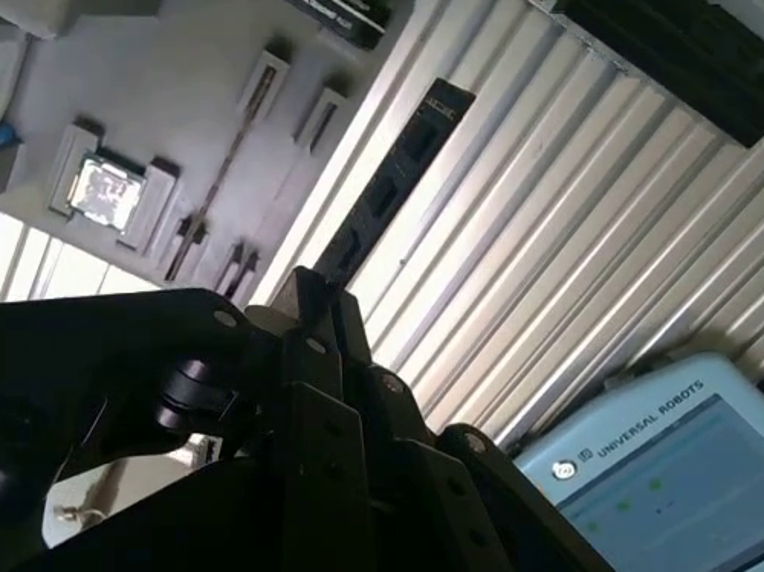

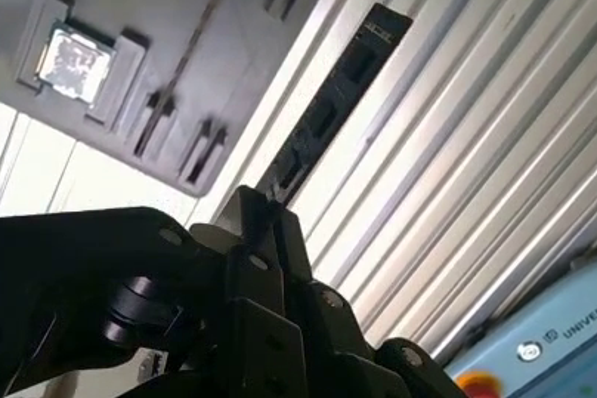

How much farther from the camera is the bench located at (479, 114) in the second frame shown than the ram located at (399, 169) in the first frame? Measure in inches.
8.7 inches
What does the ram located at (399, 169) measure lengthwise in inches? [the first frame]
2.1 inches
